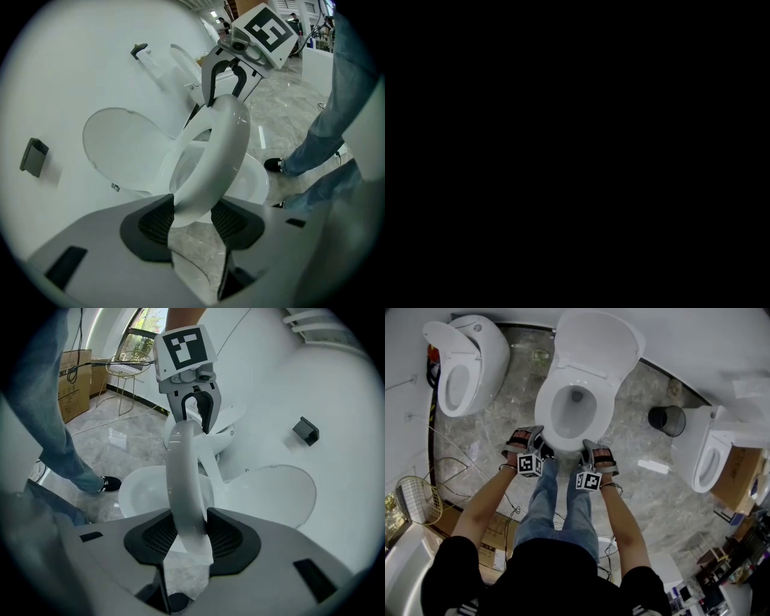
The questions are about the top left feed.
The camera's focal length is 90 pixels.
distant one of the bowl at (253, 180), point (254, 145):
Point (254, 145)
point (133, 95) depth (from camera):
23.7 in
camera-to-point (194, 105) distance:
54.5 in
